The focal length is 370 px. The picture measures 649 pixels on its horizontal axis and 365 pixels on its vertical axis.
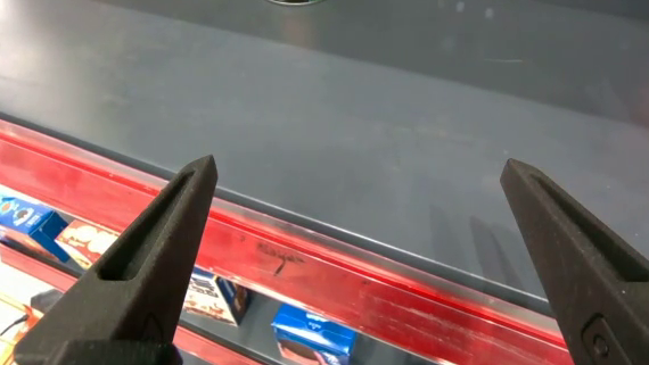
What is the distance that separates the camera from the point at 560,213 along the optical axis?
0.094 meters

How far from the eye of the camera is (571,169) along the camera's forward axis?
8.03 inches

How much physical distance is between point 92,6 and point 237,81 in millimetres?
171

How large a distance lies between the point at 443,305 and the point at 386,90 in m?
0.144

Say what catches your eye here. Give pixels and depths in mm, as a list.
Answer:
- red rail (313,249): 180 mm

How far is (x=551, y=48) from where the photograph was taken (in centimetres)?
27.8

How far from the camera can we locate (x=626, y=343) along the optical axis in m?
0.068

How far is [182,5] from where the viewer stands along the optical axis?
1.043 feet

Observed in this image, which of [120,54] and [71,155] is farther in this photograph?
[120,54]

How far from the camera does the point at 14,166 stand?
0.234m

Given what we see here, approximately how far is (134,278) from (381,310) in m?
0.130

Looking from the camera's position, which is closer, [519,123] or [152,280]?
[152,280]

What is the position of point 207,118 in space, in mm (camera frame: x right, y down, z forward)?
(-71, -39, 230)

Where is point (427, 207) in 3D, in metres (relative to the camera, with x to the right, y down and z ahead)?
(0.053, 0.013, 0.189)

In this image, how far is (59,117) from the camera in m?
0.230

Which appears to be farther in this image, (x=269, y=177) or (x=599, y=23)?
(x=599, y=23)

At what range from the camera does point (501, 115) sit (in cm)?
23.2

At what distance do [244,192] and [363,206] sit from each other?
0.062 m
